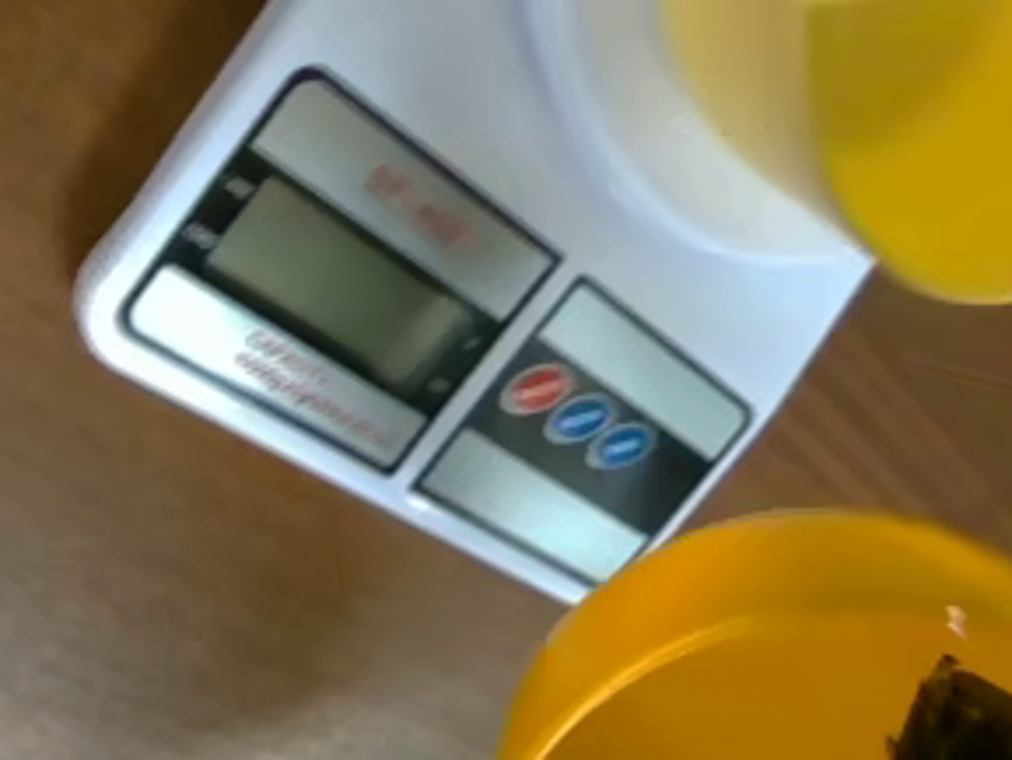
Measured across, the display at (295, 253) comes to 18 millimeters.
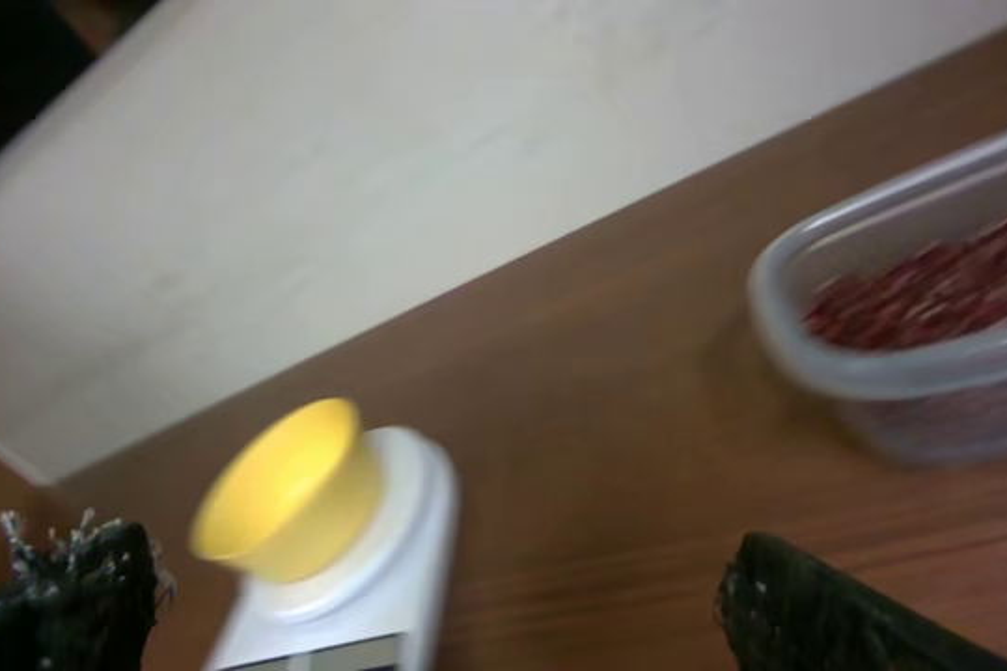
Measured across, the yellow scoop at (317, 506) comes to 97 millimeters.
